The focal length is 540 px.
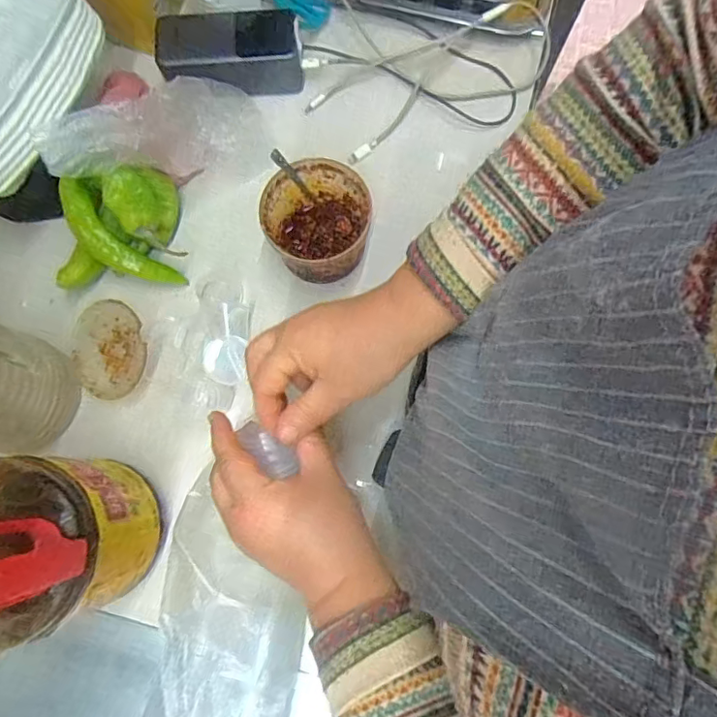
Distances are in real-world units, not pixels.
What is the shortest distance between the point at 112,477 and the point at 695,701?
36.7 centimetres

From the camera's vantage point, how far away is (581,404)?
7.81 inches

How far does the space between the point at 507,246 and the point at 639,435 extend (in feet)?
0.469

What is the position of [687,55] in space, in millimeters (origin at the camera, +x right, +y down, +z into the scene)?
(141, -130, 232)

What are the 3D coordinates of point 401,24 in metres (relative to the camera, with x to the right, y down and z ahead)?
(0.043, -0.329, 0.534)

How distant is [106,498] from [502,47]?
1.744ft

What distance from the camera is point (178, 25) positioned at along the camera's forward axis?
0.491 metres

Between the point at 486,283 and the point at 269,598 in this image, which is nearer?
the point at 486,283

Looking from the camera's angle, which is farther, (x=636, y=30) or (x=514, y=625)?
(x=636, y=30)

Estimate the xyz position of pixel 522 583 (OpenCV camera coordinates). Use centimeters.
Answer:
(5.6, 7.7, 18.6)

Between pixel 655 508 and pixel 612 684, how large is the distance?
49mm

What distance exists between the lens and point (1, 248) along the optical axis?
1.714ft

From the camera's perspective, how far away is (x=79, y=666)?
438mm

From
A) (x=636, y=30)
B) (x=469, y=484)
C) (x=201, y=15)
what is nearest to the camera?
(x=469, y=484)

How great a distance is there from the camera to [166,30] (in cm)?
49.1

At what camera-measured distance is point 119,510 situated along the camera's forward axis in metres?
0.367

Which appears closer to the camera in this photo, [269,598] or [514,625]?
[514,625]

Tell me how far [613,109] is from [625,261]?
122 millimetres

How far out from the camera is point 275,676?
38.5 cm

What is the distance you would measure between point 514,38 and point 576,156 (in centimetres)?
34.4

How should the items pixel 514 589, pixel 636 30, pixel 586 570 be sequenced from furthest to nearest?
1. pixel 636 30
2. pixel 514 589
3. pixel 586 570

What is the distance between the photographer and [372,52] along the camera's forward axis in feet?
1.738

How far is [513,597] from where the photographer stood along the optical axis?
0.617 feet
